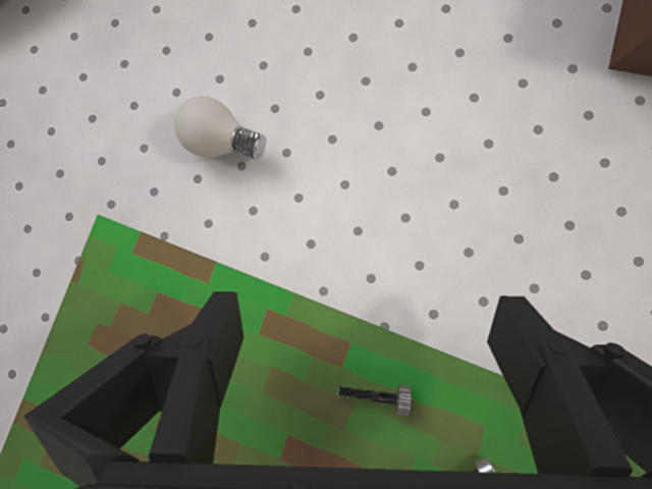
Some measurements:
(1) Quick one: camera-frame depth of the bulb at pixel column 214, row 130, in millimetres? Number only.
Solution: 156
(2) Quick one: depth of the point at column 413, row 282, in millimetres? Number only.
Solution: 167
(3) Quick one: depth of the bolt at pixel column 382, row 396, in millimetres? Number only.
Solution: 156
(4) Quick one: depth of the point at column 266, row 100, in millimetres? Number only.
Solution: 178
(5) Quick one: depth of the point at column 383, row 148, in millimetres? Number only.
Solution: 172
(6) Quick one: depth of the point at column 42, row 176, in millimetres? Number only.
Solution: 186
